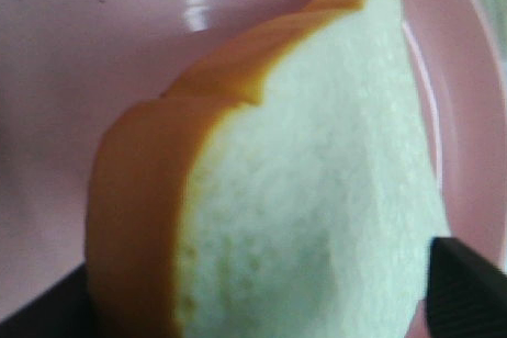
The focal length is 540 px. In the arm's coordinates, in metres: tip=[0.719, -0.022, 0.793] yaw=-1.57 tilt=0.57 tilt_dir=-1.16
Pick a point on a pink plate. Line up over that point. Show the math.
Pink plate: at (31, 62)
Where the gripper would land: (279, 278)
Error right in the image ~ -0.042 m
Error up in the image ~ 0.047 m
Image right, in the arm's axes = (cos(yaw), sin(yaw)) = (cos(-1.57), sin(-1.57)) = (0.001, -1.000)
Image up, in the arm's axes = (-sin(yaw), cos(yaw)) = (1.000, 0.001)
Move = error right * image right + error up * image up = -0.042 * (0.001, -1.000) + 0.047 * (1.000, 0.001) = (0.047, 0.042) m
Target = tip + move = (0.719, -0.022) + (0.047, 0.042) = (0.766, 0.020) m
Distance to move = sqrt(0.047**2 + 0.042**2) = 0.063 m
Lined up already (within 0.02 m)? 0.063 >= 0.02, so no
